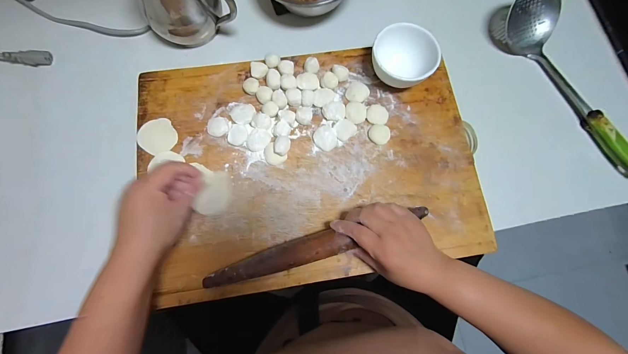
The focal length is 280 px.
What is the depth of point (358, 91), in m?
0.430
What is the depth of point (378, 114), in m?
0.423
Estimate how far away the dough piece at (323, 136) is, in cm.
41.8
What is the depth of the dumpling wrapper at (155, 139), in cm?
41.5
